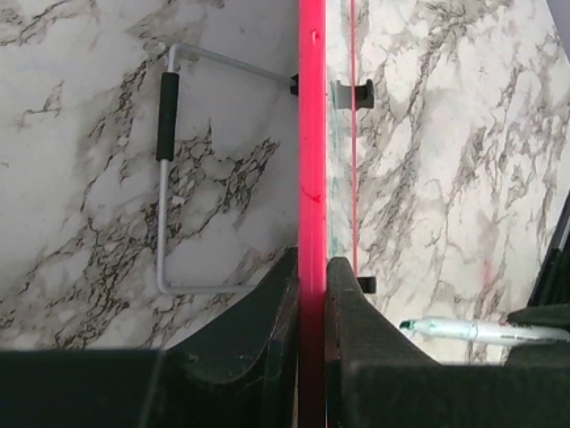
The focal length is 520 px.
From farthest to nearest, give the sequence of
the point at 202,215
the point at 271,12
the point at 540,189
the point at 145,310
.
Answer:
1. the point at 540,189
2. the point at 271,12
3. the point at 202,215
4. the point at 145,310

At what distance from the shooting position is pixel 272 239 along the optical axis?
365mm

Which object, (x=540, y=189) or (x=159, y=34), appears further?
(x=540, y=189)

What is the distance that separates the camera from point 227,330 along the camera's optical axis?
0.09 metres

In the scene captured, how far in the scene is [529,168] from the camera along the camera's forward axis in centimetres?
63.7

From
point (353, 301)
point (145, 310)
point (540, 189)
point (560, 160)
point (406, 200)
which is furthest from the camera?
point (560, 160)

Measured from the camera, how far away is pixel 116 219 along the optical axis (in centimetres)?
29.8

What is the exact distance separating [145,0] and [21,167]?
125 millimetres

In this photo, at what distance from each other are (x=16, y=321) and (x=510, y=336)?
0.23 meters

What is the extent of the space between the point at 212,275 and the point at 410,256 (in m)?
0.21

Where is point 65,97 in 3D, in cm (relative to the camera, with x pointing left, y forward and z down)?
(11.7, 28.4, -6.2)

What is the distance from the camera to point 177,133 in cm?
32.5

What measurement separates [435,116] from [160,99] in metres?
0.29

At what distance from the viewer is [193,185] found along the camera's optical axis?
1.080 ft

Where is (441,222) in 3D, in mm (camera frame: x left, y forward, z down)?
(-157, 501, 8)

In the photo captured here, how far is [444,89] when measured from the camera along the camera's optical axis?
52.1cm

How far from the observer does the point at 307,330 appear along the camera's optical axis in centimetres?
11.2

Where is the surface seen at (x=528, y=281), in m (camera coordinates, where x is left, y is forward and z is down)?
(-0.303, 0.614, 0.084)

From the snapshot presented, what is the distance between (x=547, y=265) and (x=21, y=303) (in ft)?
2.01

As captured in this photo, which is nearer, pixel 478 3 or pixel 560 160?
pixel 478 3

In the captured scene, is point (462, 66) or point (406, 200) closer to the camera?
point (406, 200)

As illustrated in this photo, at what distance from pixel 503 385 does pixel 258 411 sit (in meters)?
0.05

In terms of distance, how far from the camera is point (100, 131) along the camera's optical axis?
0.29 m
